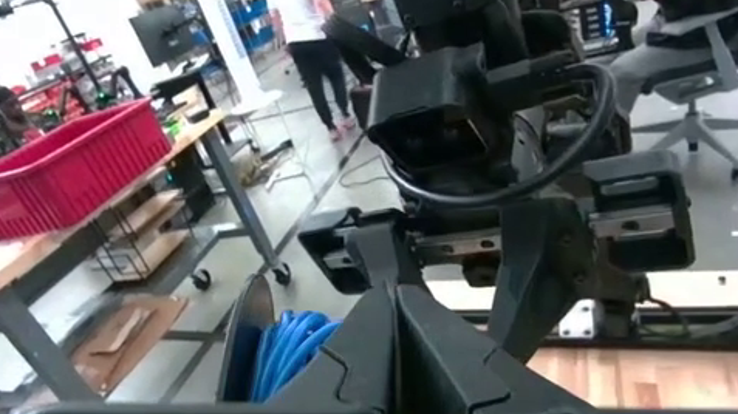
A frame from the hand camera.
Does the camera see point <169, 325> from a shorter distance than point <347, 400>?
no
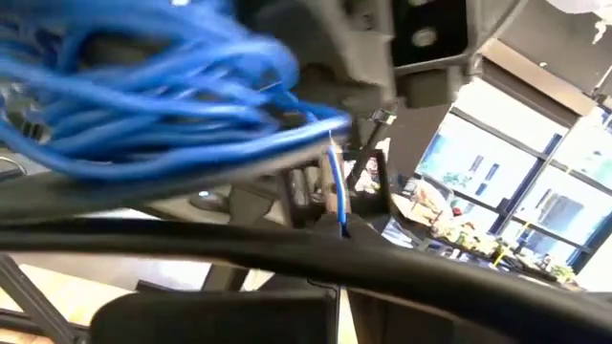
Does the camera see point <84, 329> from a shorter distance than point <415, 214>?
yes
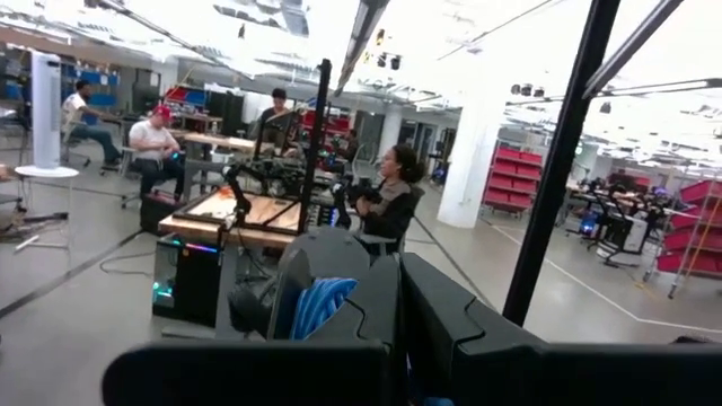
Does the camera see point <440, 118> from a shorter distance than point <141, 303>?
no
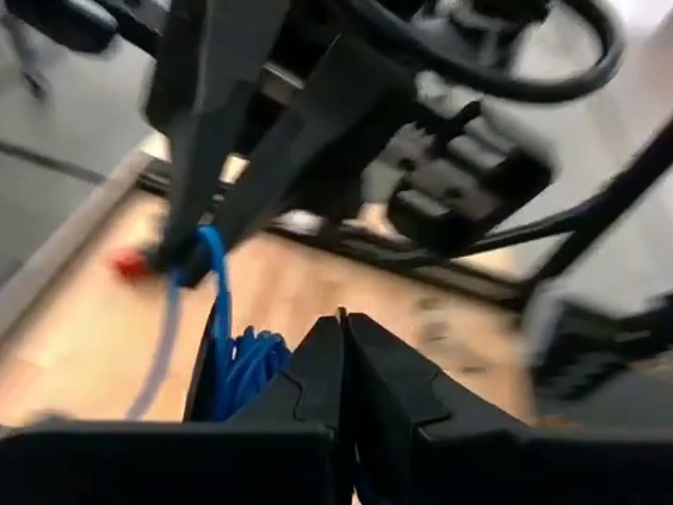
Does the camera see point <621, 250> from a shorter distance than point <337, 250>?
no
